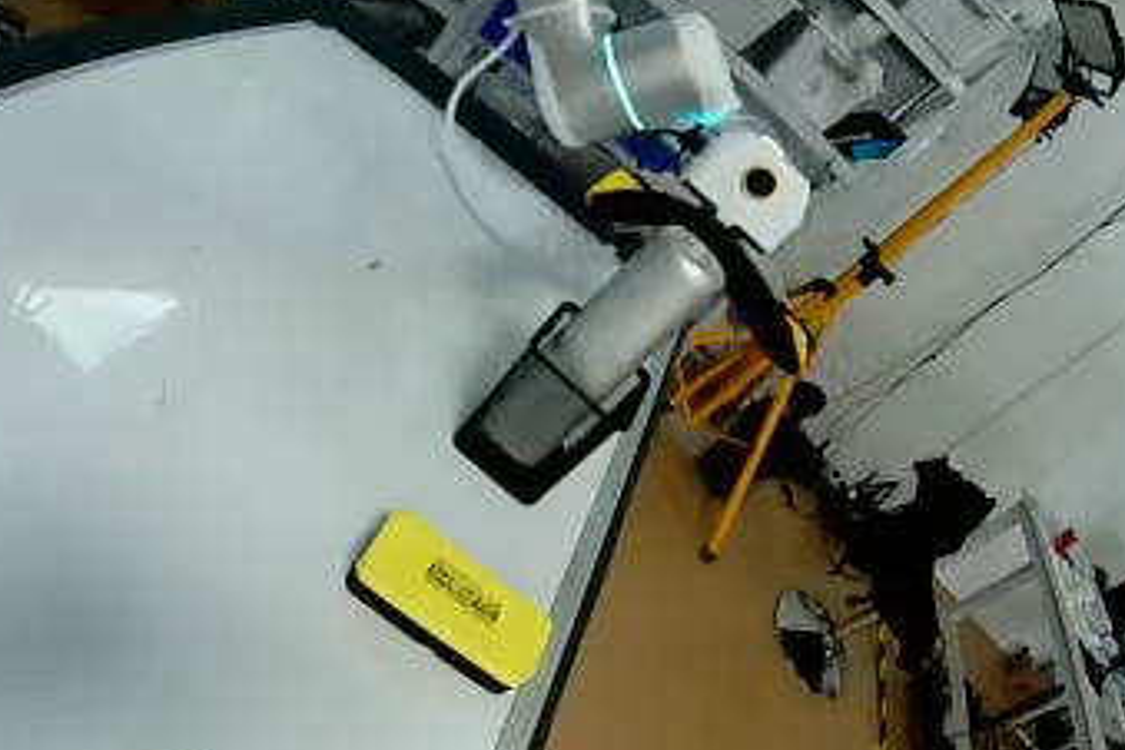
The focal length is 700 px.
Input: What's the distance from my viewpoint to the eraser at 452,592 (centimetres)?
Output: Depth: 35.8 cm.
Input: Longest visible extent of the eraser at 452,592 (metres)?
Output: 0.114 m or so.
